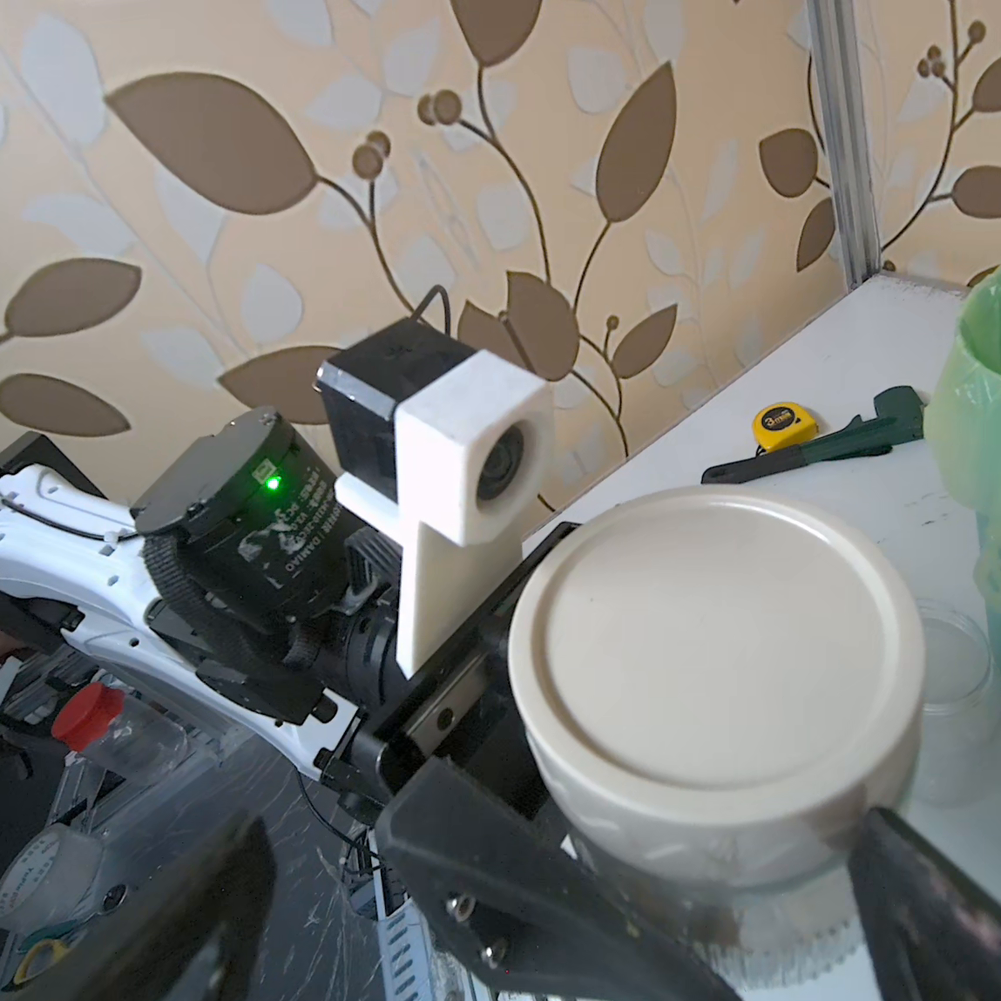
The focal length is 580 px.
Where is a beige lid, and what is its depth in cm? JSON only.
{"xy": [715, 637], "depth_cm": 11.9}
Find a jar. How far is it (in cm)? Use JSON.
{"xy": [128, 734], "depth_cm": 66.0}
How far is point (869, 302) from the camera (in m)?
0.74
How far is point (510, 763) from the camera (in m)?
0.17
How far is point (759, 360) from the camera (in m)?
0.83
